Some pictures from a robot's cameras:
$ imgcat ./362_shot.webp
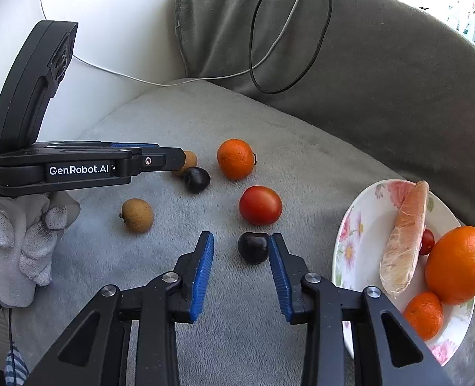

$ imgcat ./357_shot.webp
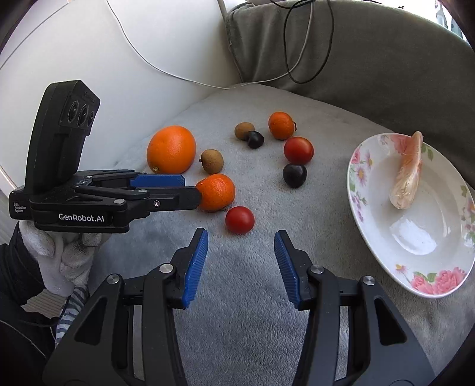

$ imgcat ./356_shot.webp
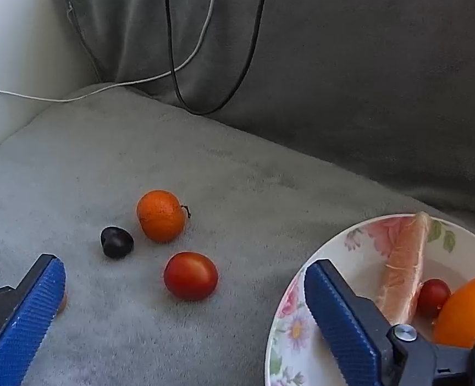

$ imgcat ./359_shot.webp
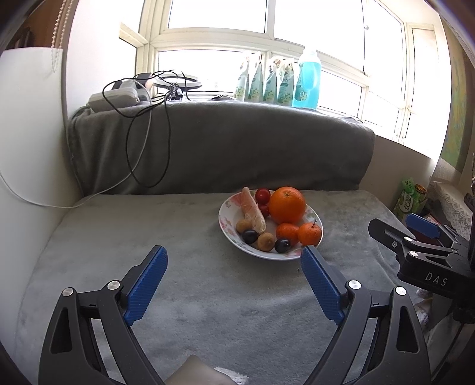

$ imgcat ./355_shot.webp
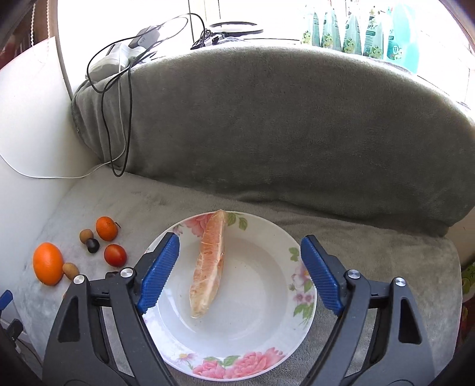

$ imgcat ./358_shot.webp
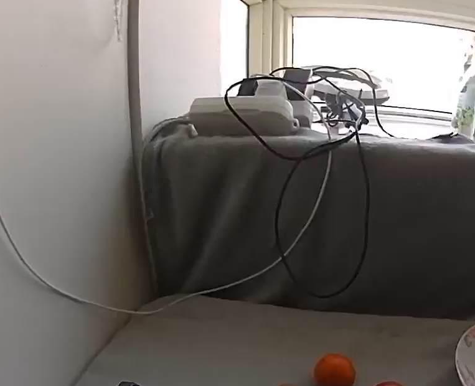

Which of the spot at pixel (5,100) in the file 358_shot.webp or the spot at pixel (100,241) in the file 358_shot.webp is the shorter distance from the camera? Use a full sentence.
Comparing the spot at pixel (5,100) in the file 358_shot.webp with the spot at pixel (100,241) in the file 358_shot.webp, the nearer to the camera is the spot at pixel (5,100) in the file 358_shot.webp.

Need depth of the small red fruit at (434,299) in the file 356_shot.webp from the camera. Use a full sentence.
Seen from the camera, the small red fruit at (434,299) in the file 356_shot.webp lies at a depth of 0.176 m.

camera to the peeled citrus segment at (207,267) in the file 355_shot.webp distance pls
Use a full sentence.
The distance from the camera to the peeled citrus segment at (207,267) in the file 355_shot.webp is 0.162 m.

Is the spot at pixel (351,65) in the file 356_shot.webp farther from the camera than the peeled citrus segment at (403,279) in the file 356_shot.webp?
Yes.

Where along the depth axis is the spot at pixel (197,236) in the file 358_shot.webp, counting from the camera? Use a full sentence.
The distance from the camera to the spot at pixel (197,236) in the file 358_shot.webp comes out to 0.464 m.

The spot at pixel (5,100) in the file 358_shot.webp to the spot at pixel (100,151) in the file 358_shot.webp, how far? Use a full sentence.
distance from the spot at pixel (5,100) in the file 358_shot.webp to the spot at pixel (100,151) in the file 358_shot.webp is roughly 0.146 m

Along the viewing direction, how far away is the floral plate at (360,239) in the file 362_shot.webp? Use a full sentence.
Along the camera's viewing axis, the floral plate at (360,239) in the file 362_shot.webp is 0.134 m out.

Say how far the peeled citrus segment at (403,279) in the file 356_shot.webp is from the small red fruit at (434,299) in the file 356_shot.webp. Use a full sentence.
The segment joining the peeled citrus segment at (403,279) in the file 356_shot.webp and the small red fruit at (434,299) in the file 356_shot.webp has a length of 0.030 m.

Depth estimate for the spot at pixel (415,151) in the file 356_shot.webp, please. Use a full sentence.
The estimated depth of the spot at pixel (415,151) in the file 356_shot.webp from the camera is 0.252 m.

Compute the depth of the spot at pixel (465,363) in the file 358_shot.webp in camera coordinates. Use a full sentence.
The spot at pixel (465,363) in the file 358_shot.webp has a depth from the camera of 0.269 m.

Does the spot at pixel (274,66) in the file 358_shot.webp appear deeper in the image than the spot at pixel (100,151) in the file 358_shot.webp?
Yes.

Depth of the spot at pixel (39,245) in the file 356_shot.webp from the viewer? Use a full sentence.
Relative to the camera, the spot at pixel (39,245) in the file 356_shot.webp sits at a depth of 0.238 m.

